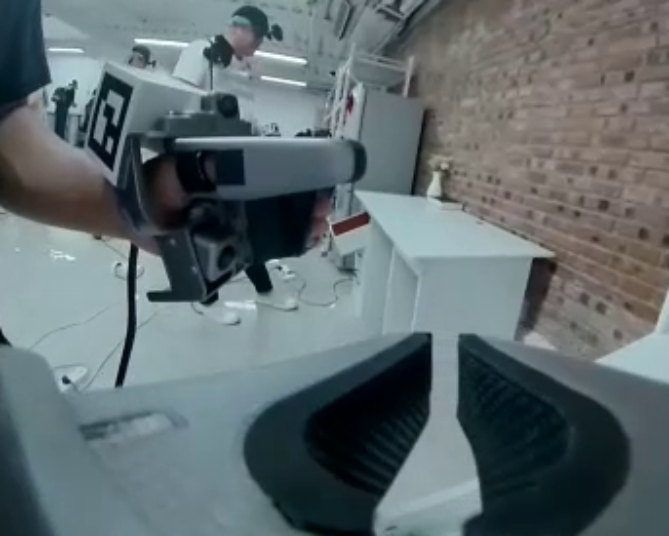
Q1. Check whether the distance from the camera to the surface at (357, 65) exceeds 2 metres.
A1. yes

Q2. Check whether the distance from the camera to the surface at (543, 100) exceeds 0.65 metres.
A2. yes

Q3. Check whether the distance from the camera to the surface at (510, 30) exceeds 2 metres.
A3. no

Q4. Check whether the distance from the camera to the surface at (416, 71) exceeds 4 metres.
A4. no

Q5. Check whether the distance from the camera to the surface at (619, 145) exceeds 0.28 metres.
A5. yes

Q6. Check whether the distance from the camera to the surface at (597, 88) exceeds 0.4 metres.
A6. yes

